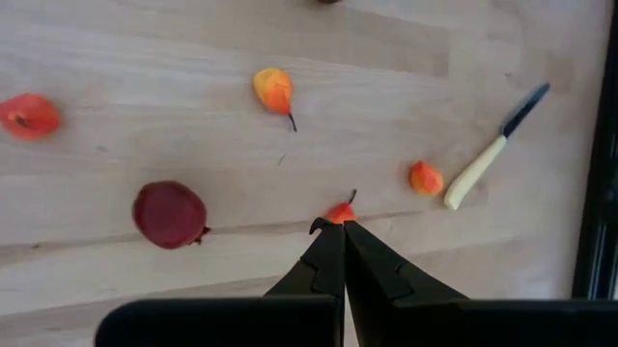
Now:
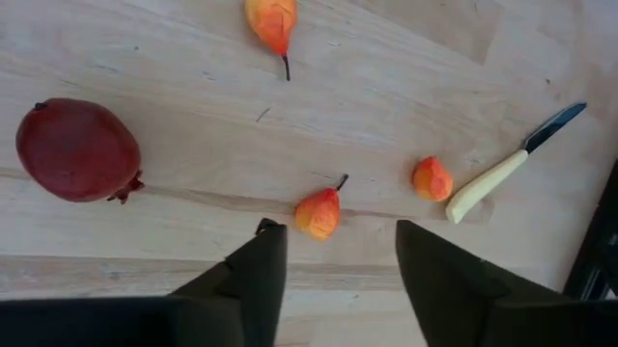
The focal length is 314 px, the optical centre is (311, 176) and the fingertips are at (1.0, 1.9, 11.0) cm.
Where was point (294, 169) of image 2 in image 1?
[313, 194]
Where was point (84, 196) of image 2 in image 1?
[178, 243]
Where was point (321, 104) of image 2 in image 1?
[323, 141]
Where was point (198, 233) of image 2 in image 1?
[251, 257]
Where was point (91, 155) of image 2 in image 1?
[177, 215]
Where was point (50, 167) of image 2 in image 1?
[155, 228]
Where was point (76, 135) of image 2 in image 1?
[168, 204]
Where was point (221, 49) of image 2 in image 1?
[243, 121]
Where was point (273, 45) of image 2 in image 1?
[280, 111]
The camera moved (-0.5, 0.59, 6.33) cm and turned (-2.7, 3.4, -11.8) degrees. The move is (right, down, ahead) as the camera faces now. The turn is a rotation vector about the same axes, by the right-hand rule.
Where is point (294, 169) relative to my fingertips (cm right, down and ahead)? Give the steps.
Match in image 1: (313, 194)
Lens distortion: small
With the camera's turn undone = (313, 194) rotated by (2.7, -3.4, 11.8) degrees = (292, 177)
Shift in y = 177 - 169 = 8 px, too small to triangulate
Estimated depth: about 21.8 cm
Right of the camera = (x - centre x) * depth / focal length = (294 - 311) * 21.8 / 314 = -1.2 cm
Down from the camera = (y - centre y) * depth / focal length = (169 - 176) * 21.8 / 314 = -0.5 cm
Offset = (right, down, depth) - fingertips = (-1.2, -0.5, 21.8) - (1.0, 1.9, 11.0) = (-2.2, -2.4, 10.8) cm
Would the fingertips close on that exact spot? no
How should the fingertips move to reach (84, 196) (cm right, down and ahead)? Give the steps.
Match in image 1: (178, 243)
Lens distortion: small
With the camera's turn undone = (178, 243) rotated by (2.7, -3.4, 11.8) degrees = (147, 198)
Shift in x = 147 - 84 = 63 px
Pixels from centre = 147 - 311 = -164 px
Depth = (focal length * move right - pixels from centre * move ahead) / shift = (314 * (-0.5) - (-164) * 6.33) / 63 = (-157 - (-1038.12)) / 63 = 881.12 / 63 = 14.0 cm
Right of the camera: about -10.3 cm
Down from the camera: about 0.9 cm
Offset = (right, down, depth) - fingertips = (-10.3, 0.9, 14.0) - (1.0, 1.9, 11.0) = (-11.3, -1.0, 3.0) cm
Would the fingertips close on that exact spot? no
